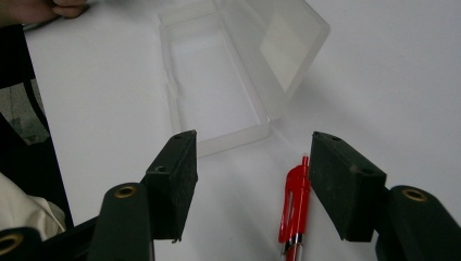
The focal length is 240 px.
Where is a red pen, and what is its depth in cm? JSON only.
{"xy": [291, 231], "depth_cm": 13.6}
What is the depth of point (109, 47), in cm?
29.7
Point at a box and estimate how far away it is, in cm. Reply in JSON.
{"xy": [243, 45], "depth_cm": 24.7}
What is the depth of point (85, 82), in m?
0.262
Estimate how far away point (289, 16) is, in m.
0.154
